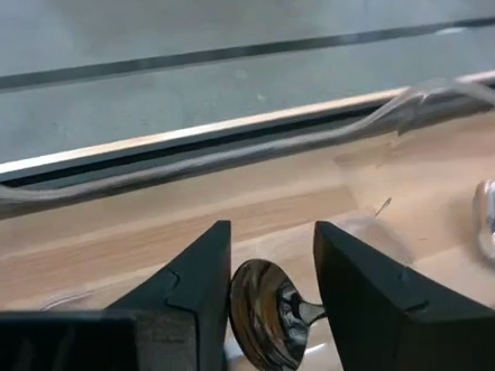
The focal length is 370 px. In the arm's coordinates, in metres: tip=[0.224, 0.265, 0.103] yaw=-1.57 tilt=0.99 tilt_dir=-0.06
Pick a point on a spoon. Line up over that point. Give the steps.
Spoon: pixel (265, 317)
Where the gripper would land: (242, 326)
Offset right in the image ≈ -0.003 m
Offset up in the image ≈ -0.022 m (measured in the arm's xy plane; from this camera angle, the point appears above the landing spot)
Image right, in the arm's axes = (cos(yaw), sin(yaw)) = (cos(-1.57), sin(-1.57)) = (0.001, -1.000)
Image up, in the arm's axes = (-sin(yaw), cos(yaw)) = (1.000, 0.001)
Move = offset right * image right + offset up * image up = -0.003 * (0.001, -1.000) + (-0.022) * (1.000, 0.001) = (-0.022, 0.003) m
Target = tip + move = (0.224, 0.265) + (-0.022, 0.003) = (0.202, 0.268) m
Length of the move = sqrt((-0.022)^2 + 0.003^2) = 0.022 m
Lined up to begin with (within 0.02 m)? 0.022 >= 0.02, so no
